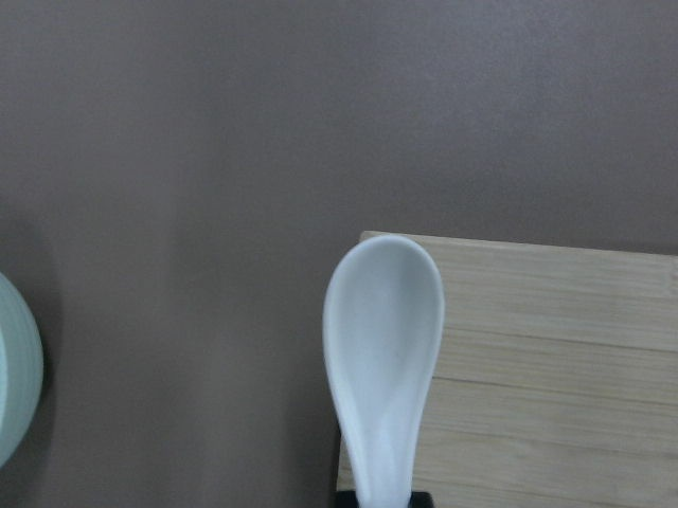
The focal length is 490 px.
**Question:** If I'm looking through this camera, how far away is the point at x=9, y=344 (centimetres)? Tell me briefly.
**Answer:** 20.4 centimeters, roughly.

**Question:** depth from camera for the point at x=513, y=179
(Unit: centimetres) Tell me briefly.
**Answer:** Approximately 24.1 centimeters.

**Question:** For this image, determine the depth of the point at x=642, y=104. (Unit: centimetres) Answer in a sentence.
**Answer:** Its depth is about 23.8 centimeters.

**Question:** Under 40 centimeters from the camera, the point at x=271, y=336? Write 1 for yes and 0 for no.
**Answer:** 1

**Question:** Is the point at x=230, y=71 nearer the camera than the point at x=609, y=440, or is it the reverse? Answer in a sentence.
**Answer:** The point at x=609, y=440 is closer.

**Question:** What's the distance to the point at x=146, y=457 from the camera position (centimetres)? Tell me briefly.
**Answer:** 24.7 centimeters, roughly.

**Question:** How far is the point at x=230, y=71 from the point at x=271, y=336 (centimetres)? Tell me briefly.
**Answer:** Looks like 14.0 centimeters.

